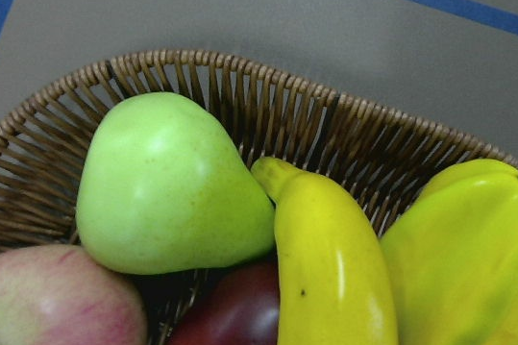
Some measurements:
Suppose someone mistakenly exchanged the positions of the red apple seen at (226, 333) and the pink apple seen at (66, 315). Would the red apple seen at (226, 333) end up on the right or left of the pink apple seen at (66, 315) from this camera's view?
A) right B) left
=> B
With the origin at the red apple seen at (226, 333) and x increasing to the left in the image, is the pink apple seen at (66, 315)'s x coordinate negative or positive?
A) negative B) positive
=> B
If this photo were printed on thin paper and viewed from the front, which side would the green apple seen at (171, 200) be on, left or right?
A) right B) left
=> B
